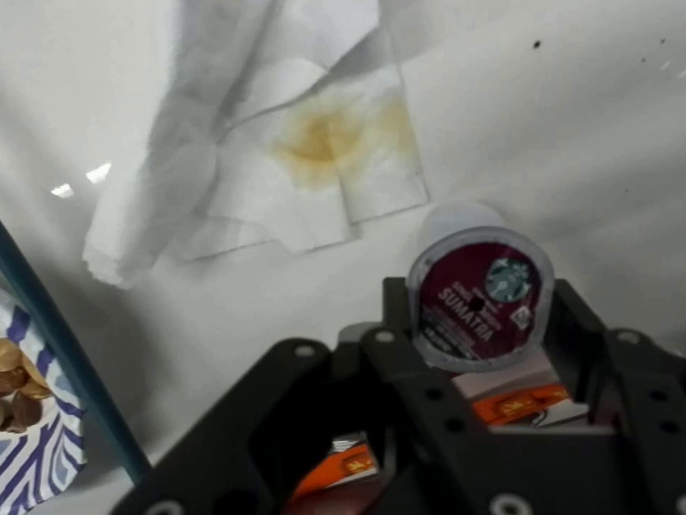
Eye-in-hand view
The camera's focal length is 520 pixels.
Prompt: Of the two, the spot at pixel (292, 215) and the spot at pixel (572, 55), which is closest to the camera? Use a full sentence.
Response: Measured from the camera, the closer of the spot at pixel (292, 215) and the spot at pixel (572, 55) is the spot at pixel (572, 55).

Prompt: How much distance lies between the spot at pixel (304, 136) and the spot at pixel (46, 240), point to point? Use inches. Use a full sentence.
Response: The 3D distance between the spot at pixel (304, 136) and the spot at pixel (46, 240) comes to 4.5 inches.

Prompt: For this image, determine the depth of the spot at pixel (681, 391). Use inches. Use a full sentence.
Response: From where the picture was taken, the spot at pixel (681, 391) is about 3.7 inches away.

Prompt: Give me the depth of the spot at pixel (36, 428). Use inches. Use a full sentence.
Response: The spot at pixel (36, 428) is at a depth of 10.2 inches.

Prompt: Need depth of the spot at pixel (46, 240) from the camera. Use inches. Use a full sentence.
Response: Relative to the camera, the spot at pixel (46, 240) sits at a depth of 8.6 inches.

